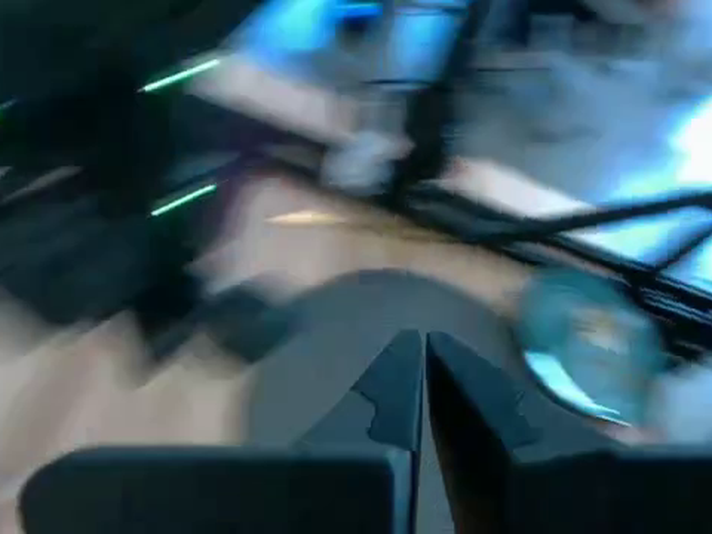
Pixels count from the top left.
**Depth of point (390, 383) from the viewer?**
7.7 cm

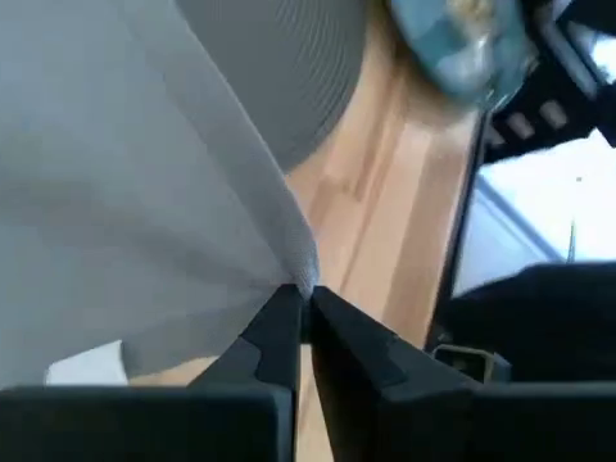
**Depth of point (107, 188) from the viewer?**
18.0 cm

